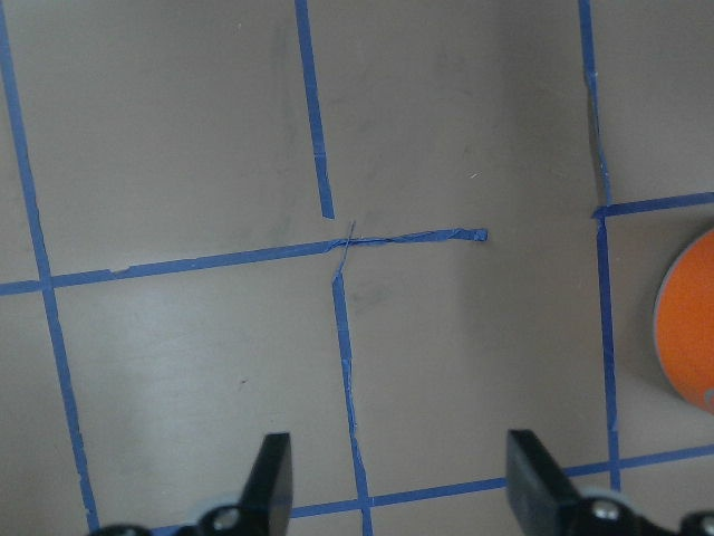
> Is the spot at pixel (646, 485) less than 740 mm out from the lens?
yes
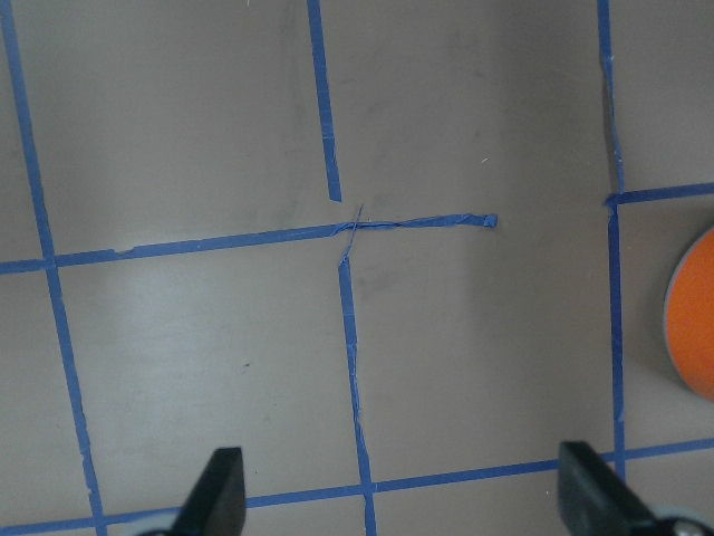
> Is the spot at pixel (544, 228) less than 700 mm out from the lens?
yes
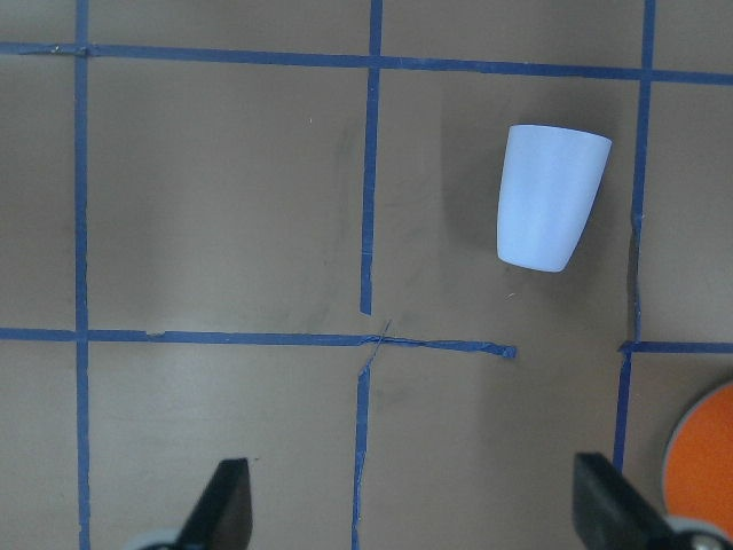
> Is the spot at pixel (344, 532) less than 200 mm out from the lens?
no
